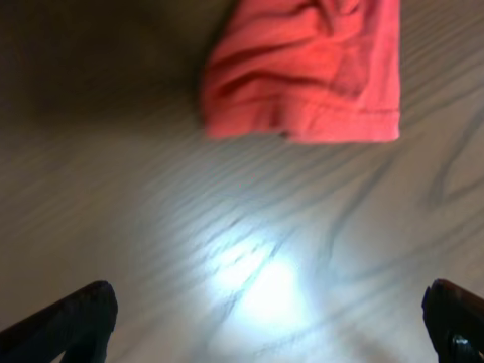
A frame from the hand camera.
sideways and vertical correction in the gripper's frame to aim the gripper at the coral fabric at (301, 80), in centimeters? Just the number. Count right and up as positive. 1.8, 4.2
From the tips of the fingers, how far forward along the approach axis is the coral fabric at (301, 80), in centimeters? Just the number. 12.5
